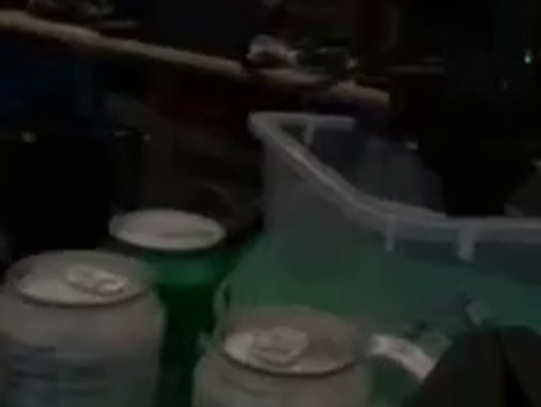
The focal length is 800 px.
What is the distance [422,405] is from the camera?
0.257 ft

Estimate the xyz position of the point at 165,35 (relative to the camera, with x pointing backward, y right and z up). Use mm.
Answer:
(-3058, -370, 615)

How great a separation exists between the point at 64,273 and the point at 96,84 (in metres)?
3.059

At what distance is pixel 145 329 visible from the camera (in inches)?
12.70

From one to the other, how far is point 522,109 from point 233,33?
2.533 meters

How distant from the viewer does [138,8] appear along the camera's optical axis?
327.0 centimetres

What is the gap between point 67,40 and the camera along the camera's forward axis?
9.924 ft

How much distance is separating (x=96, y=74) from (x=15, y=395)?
10.085 ft

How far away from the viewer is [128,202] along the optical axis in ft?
9.069

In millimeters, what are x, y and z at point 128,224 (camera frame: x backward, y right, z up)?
(-392, -65, -10)

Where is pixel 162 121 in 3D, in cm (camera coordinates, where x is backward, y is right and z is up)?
(-360.4, -44.8, 35.3)

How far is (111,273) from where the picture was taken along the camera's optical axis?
0.334 meters

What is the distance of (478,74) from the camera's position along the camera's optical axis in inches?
18.59

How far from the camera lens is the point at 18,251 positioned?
274.9cm

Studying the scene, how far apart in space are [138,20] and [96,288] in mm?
3026

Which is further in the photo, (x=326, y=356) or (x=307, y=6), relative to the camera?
(x=307, y=6)

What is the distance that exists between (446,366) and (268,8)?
122.60 inches

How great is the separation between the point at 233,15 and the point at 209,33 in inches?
4.26

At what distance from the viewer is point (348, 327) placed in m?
0.301
